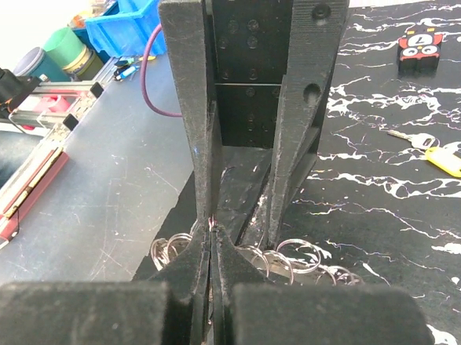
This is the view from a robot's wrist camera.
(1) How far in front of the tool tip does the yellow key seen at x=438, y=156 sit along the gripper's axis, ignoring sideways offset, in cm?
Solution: 18.0 cm
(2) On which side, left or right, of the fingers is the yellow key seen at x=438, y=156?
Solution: Right
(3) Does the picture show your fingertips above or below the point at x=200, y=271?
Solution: Above
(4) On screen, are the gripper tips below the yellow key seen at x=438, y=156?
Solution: Yes
